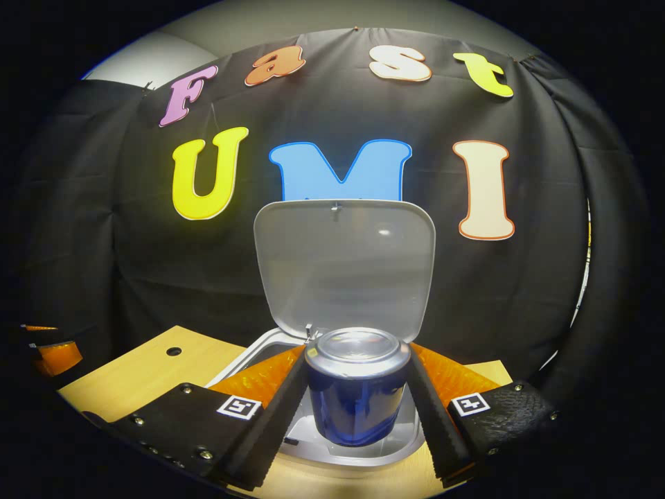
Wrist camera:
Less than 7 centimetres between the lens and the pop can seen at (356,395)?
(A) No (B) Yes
A
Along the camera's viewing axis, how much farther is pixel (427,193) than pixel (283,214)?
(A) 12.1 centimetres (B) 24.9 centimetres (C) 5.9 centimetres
B
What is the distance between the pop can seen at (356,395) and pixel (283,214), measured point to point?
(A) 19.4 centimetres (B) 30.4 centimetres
A
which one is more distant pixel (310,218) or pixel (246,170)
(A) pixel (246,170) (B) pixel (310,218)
A
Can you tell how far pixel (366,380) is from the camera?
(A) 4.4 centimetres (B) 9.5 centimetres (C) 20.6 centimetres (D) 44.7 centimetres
B
